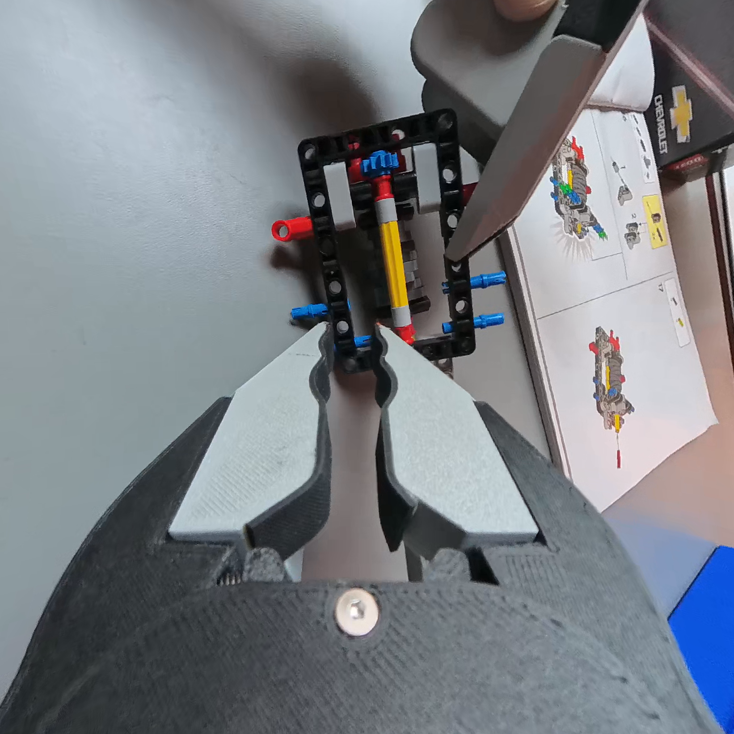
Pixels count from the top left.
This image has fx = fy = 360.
(1) Which one is more distant from the lens: the lego assembly near (390, 251) or the dark set box near (687, 121)?
Solution: dark set box
(2) Tell me how much more distant point (675, 103) is than point (684, 712). In inches, please. Roughly is fine.
Solution: 9
(3) What is the direct line distance between the dark set box near (687, 121) and the lego assembly near (390, 251), in inches? Roughly is fine.
Solution: 12
(4) Point (684, 712) is how far from point (307, 318), in inches? Roughly is fine.
Solution: 6
(5) what depth is point (471, 213) at
In inches, please. Roughly is fine.
Solution: 5
(6) What is the distance between the camera and point (35, 214), in inches? Roughly is fine.
Solution: 4
(7) Find the distance between point (307, 318) and the camera. In inches, please. Roughly is fine.
Solution: 6
